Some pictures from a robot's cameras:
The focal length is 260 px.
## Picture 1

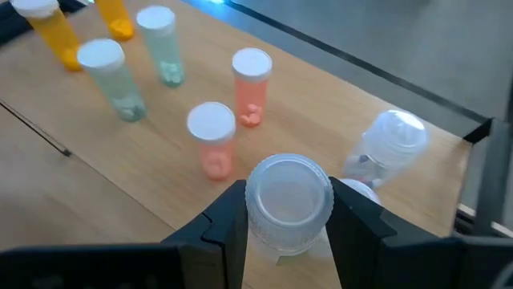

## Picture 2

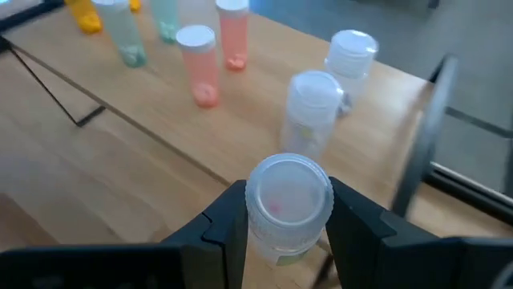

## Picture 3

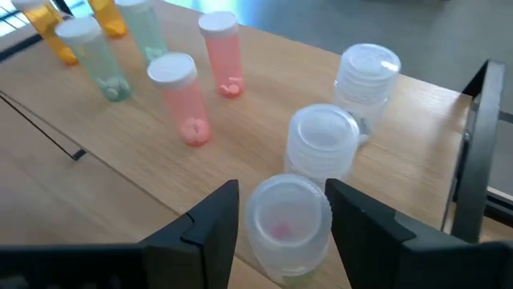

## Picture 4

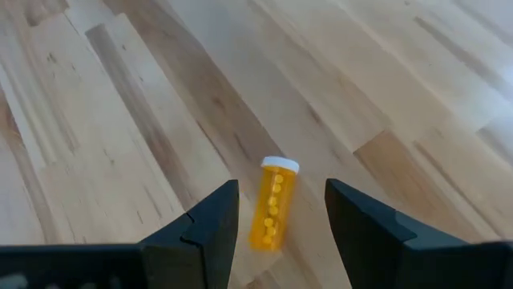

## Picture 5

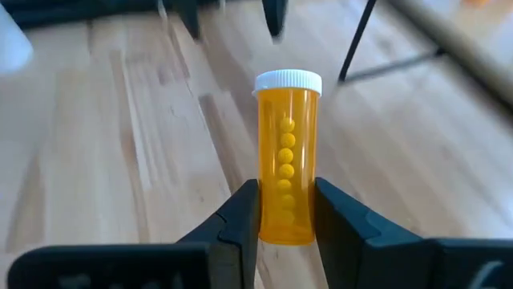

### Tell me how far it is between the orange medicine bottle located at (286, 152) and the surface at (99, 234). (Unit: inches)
9.5

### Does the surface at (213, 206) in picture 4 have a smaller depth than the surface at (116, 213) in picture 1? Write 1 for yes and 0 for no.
1

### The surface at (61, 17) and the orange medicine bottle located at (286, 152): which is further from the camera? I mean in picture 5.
surface at (61, 17)

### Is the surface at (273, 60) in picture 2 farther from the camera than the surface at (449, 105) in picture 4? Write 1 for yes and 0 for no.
1

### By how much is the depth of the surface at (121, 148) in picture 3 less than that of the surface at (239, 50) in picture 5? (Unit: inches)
8.6

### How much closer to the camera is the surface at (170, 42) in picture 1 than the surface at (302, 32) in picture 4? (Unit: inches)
2.0

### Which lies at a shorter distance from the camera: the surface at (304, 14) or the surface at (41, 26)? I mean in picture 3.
surface at (41, 26)

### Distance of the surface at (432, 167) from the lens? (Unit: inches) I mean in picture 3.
6.7

